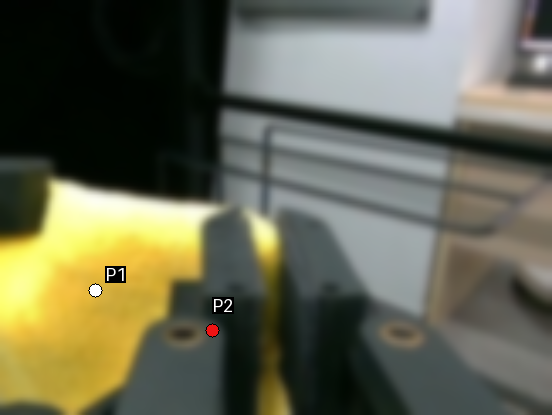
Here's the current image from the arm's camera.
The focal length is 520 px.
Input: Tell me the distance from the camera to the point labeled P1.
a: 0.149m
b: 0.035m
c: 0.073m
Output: a: 0.149m
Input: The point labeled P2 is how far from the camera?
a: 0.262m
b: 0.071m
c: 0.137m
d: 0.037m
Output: b: 0.071m
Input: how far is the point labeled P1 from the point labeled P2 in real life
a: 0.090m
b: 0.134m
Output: a: 0.090m
